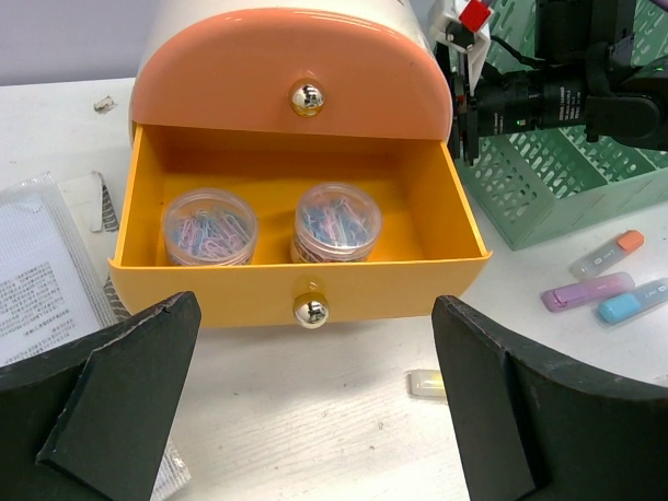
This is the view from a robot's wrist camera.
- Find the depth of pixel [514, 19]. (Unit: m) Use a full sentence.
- Pixel [514, 19] appears at a camera distance of 0.502 metres.
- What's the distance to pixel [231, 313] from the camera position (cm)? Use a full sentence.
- The distance between the lens and pixel [231, 313] is 27.4 centimetres.
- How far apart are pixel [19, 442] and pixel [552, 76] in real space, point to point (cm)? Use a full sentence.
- The Euclidean distance from pixel [19, 442] to pixel [552, 76] measures 42.6 centimetres.
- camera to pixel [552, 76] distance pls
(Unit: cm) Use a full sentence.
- Pixel [552, 76] appears at a camera distance of 37.0 centimetres.
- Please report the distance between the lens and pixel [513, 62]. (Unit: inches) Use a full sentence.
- Pixel [513, 62] lies at roughly 17.3 inches from the camera.
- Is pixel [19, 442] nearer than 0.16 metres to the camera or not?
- yes
